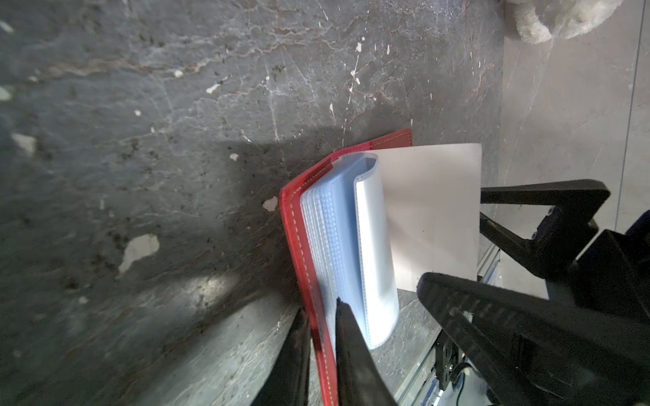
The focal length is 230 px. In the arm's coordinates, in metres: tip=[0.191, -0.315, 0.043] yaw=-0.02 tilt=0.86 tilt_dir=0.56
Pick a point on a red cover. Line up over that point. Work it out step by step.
Red cover: pixel (315, 303)
Going straight down, the gripper lands at: (278, 296)
Offset right in the image ≈ -0.003 m
Offset up in the image ≈ 0.009 m (measured in the arm's xy plane; from this camera angle, the point appears below the landing spot)
Image right, in the arm's axes = (cos(yaw), sin(yaw)) = (cos(-0.02), sin(-0.02)) = (1.000, -0.020)
Image up, in the arm's axes = (-sin(yaw), cos(yaw)) = (0.020, 1.000)
Move = offset right × image right + offset up × image up = -0.003 × (1.000, -0.020) + 0.009 × (0.020, 1.000) = (-0.003, 0.009) m
Goal = tip + move = (0.191, -0.315) + (-0.003, 0.009) = (0.188, -0.306) m
Distance to move = √((-0.003)² + 0.009²) = 0.009 m
Lined up before the move (within 0.02 m)? 0.009 < 0.02, so yes
